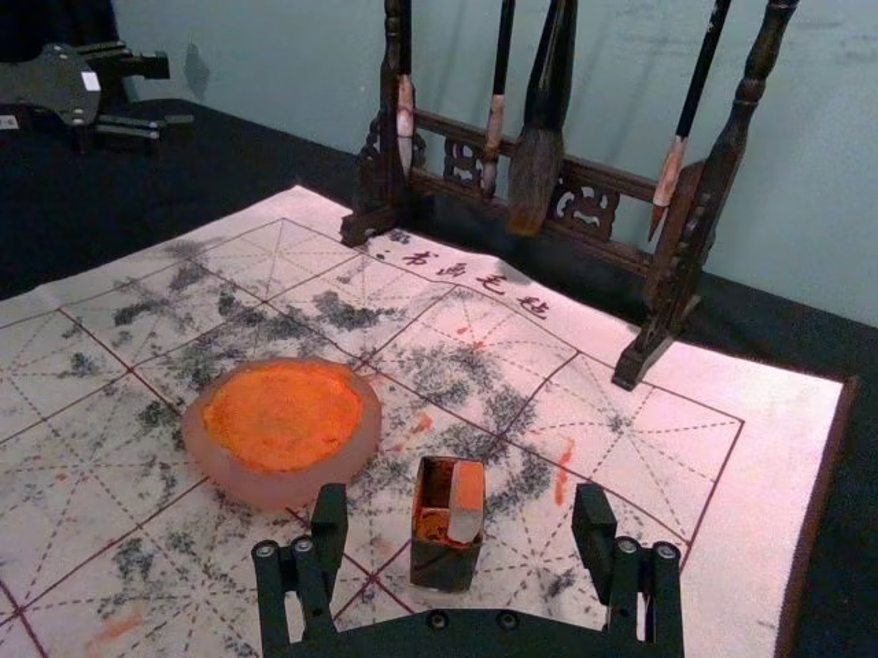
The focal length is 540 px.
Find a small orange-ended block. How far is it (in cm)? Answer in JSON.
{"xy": [468, 479], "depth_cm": 18.3}
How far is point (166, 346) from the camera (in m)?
0.344
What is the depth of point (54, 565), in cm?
22.8
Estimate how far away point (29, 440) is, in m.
0.282
